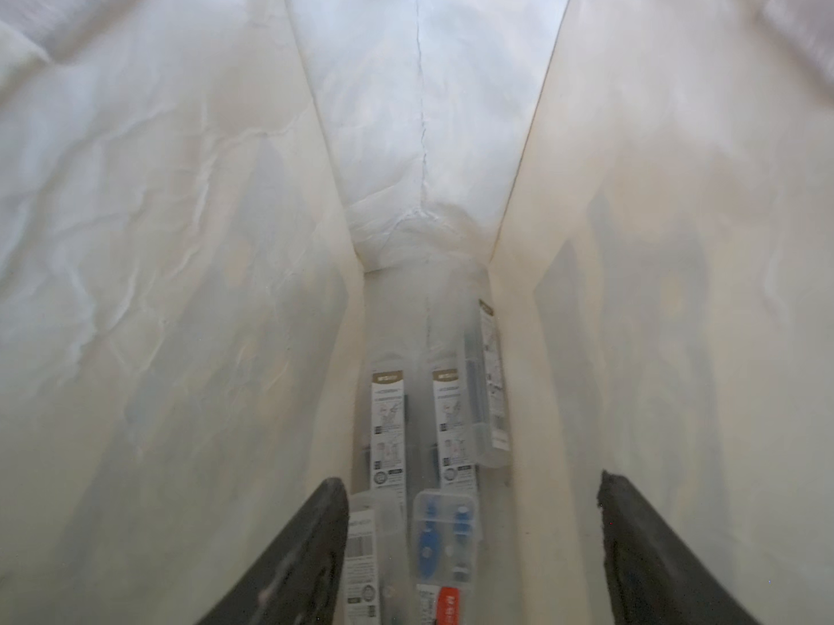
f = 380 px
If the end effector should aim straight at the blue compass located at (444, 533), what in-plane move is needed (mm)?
Left 17 mm, down 161 mm.
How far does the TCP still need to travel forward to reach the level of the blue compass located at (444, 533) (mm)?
91 mm.
